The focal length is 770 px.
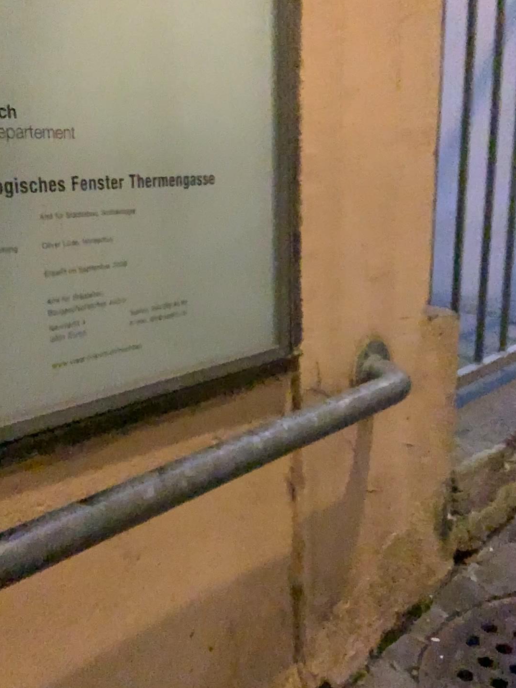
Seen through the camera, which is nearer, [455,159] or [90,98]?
[90,98]

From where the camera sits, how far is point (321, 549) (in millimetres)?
1104

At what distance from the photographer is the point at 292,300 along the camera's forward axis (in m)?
0.96

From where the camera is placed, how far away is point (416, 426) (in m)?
1.26

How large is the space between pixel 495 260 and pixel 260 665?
73.2 inches

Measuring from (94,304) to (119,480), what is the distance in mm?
176

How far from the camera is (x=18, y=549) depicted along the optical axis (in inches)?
24.7

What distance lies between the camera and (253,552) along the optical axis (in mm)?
994

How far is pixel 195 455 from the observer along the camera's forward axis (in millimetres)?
765

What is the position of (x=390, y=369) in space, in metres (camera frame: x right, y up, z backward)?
(0.19, -0.04, -1.10)

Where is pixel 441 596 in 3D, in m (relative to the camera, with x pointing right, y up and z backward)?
(0.33, -0.45, -1.37)

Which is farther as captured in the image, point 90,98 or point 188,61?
point 188,61

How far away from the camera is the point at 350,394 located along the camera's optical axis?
38.4 inches

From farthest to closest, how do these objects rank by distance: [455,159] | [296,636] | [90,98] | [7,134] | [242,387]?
[455,159] > [296,636] > [242,387] > [90,98] > [7,134]

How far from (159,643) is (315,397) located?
36cm

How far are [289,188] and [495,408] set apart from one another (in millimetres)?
991

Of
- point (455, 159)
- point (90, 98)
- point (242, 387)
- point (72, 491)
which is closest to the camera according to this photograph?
point (90, 98)

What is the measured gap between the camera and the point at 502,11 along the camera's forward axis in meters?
2.40

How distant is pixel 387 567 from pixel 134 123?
832 mm

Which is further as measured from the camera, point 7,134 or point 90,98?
point 90,98

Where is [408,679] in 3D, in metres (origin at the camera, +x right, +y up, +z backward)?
(0.23, -0.51, -1.17)

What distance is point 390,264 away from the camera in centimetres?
112

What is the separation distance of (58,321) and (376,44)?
0.59m
